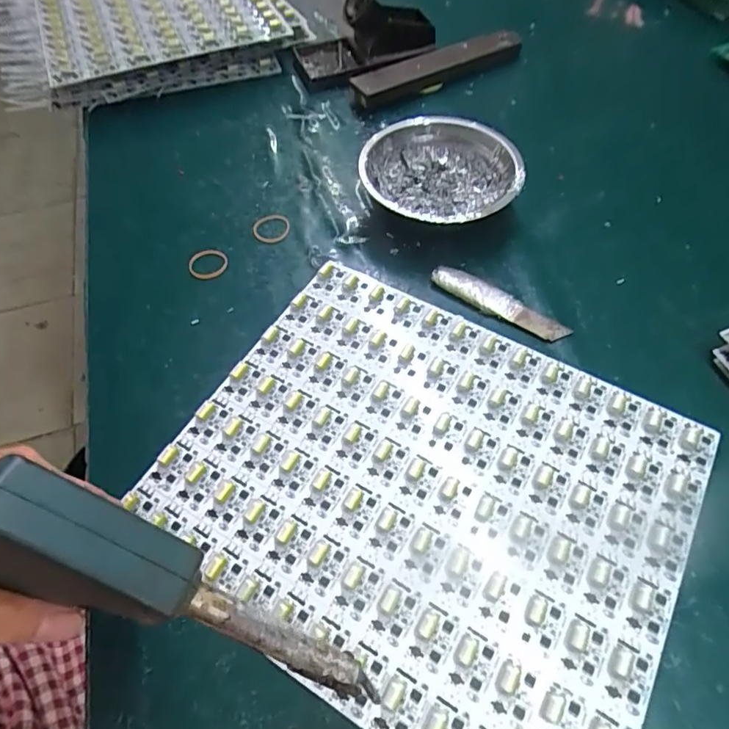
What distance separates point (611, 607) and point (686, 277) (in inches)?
9.82

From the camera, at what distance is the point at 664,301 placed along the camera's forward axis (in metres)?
0.36

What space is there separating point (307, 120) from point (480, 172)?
188 mm

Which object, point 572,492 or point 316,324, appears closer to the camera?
point 572,492

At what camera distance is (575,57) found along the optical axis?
1.725ft

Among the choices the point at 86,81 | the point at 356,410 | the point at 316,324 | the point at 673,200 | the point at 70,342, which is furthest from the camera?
the point at 70,342

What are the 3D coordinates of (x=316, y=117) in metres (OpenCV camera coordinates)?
(-0.048, -0.249, 0.505)

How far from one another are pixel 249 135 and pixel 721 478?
1.564 ft

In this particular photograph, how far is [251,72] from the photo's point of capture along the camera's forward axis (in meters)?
0.56

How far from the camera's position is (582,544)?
0.28m

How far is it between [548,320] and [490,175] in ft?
0.47

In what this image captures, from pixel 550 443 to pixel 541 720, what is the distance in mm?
145

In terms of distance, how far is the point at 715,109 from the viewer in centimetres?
49.4

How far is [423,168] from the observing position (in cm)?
44.3

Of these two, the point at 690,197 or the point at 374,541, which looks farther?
the point at 690,197

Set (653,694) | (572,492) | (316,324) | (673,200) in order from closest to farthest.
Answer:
(653,694), (572,492), (316,324), (673,200)

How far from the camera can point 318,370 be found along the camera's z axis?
34.1cm

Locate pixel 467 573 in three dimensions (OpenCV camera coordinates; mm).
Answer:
(56, 115, 274)

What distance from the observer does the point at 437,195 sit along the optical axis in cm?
42.5

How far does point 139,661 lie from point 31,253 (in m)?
1.46

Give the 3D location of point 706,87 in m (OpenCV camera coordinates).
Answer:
(0.345, -0.279, 0.507)

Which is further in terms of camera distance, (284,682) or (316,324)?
(316,324)

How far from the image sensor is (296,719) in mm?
240
